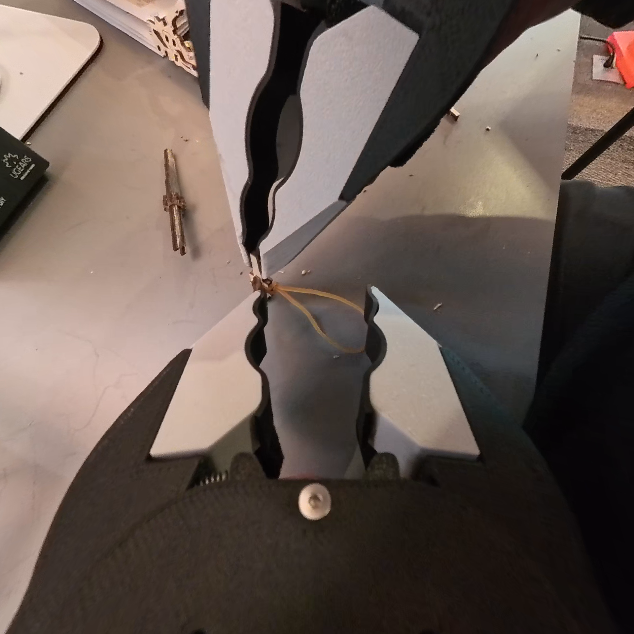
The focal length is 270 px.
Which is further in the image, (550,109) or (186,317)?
(550,109)

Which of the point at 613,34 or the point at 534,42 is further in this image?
the point at 613,34

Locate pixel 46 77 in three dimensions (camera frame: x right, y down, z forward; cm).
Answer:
(-22.7, -20.1, 22.3)

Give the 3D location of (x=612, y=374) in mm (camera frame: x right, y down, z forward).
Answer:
(161, 31, 145)

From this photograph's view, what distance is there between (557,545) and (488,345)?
122mm

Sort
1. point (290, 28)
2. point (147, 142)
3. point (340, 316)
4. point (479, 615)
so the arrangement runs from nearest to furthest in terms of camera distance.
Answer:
point (479, 615) → point (290, 28) → point (340, 316) → point (147, 142)

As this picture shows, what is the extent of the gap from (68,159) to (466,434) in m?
0.302

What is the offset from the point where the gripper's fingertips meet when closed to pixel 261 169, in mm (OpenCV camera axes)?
(-21, -41, -50)

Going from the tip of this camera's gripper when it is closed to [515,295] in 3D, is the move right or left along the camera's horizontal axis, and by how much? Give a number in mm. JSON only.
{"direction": "right", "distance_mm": 120}

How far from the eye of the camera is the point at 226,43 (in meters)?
0.080

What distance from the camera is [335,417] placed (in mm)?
144

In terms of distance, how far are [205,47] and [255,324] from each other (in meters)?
0.091

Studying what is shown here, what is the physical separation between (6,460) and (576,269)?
13.62 inches

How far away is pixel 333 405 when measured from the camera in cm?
14.6

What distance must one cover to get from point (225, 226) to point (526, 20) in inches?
6.41

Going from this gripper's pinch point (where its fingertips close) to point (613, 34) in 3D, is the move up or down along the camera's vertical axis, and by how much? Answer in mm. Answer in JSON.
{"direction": "up", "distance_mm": 1190}

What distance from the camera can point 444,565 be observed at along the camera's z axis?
0.137ft

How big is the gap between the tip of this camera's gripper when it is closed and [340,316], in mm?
23

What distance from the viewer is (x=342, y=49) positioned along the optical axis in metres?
0.067

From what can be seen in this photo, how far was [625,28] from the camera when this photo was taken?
1206mm

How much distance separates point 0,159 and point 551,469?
0.368 metres

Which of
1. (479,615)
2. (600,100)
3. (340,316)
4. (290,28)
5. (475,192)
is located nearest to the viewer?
(479,615)

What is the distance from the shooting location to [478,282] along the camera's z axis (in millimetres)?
164

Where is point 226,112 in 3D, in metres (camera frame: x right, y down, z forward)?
(-0.031, -0.071, 0.092)

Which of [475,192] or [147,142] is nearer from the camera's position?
[475,192]

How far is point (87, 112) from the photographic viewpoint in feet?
0.706

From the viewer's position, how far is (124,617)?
0.037m
